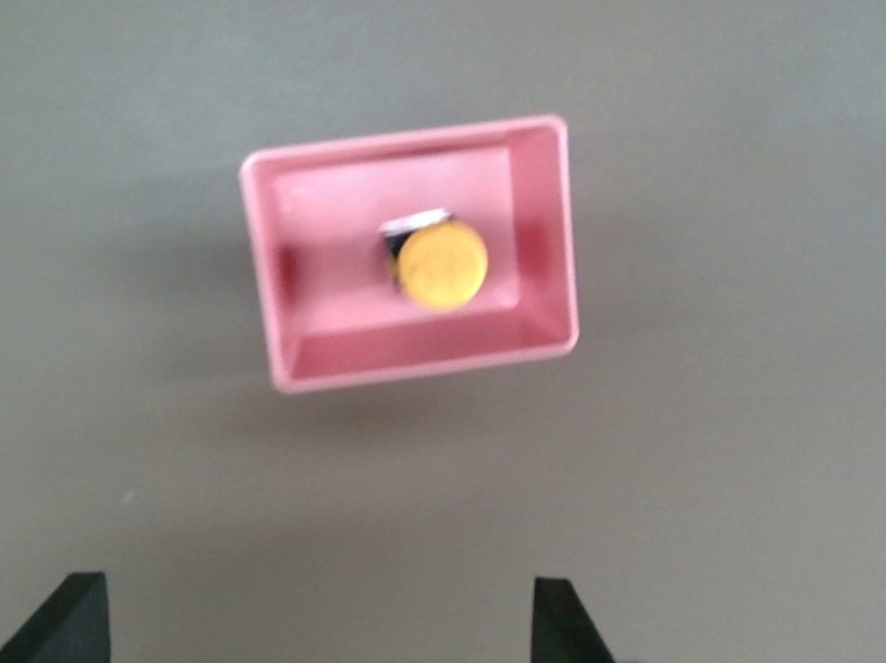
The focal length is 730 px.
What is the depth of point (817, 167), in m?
0.404
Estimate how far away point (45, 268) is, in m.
0.381
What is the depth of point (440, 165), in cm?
38.4
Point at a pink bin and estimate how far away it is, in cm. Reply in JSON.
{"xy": [342, 329], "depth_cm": 40.1}
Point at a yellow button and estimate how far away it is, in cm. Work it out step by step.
Position in the image: (442, 256)
Edge pixels: (411, 296), (476, 231)
Apparent span = √((476 - 411)² + (296 - 231)²) = 92 px
True span ≈ 4.0 cm
Depth = focal length · true span / apparent span = 730 · 4.0 / 92 = 31.7 cm
